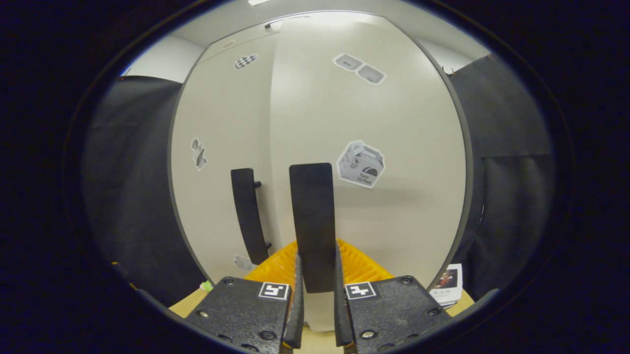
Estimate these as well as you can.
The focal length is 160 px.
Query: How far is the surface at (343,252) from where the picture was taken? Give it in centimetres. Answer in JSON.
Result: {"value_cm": 11.6}
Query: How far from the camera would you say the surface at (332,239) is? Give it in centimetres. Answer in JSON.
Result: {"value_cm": 12.3}
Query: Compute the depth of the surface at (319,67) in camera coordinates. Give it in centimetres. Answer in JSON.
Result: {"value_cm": 16.7}
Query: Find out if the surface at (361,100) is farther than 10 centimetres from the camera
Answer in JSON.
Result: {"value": true}
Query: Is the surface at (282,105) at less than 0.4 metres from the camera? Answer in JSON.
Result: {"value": true}
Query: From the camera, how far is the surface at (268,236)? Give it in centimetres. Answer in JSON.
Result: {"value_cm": 20.9}
